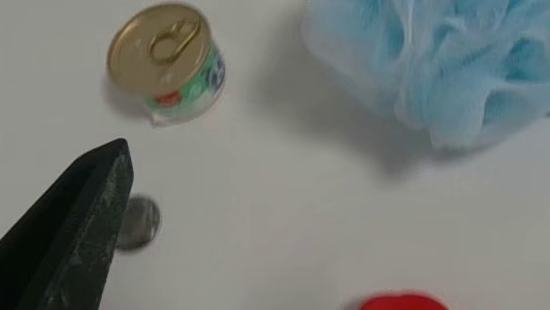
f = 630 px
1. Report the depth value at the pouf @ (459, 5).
Roughly 0.255 meters.
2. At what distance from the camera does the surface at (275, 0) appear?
About 0.414 meters from the camera.
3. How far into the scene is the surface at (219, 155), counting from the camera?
Approximately 0.373 meters.
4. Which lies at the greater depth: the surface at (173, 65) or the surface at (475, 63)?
My answer is the surface at (173, 65).
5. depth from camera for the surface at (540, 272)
Depth: 0.292 meters.
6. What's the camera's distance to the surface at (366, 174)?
Somewhere near 0.340 meters.
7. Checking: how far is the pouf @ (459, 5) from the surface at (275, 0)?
Around 0.180 meters.
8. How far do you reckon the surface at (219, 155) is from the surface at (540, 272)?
Around 0.188 meters, point to point.
